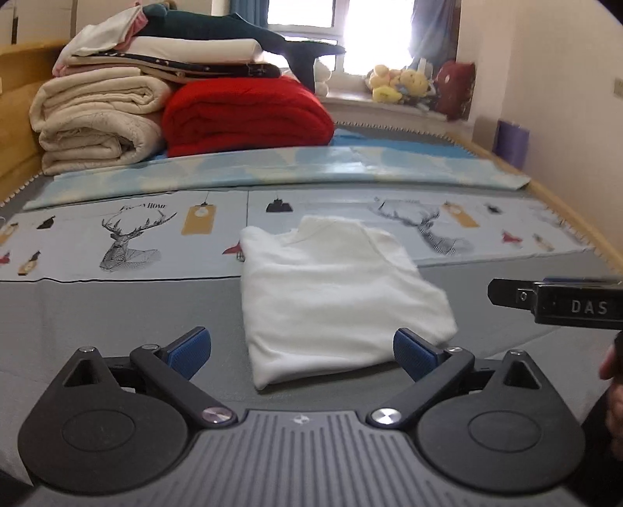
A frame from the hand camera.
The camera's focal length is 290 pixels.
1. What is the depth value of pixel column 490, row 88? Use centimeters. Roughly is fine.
118 cm
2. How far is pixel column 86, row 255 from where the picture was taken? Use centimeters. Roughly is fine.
43 cm
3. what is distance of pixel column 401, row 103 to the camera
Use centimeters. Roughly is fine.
133 cm
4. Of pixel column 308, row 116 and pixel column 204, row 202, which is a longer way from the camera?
Pixel column 308, row 116
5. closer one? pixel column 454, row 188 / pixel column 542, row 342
Pixel column 542, row 342
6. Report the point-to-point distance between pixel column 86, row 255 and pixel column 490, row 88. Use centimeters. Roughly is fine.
192 cm
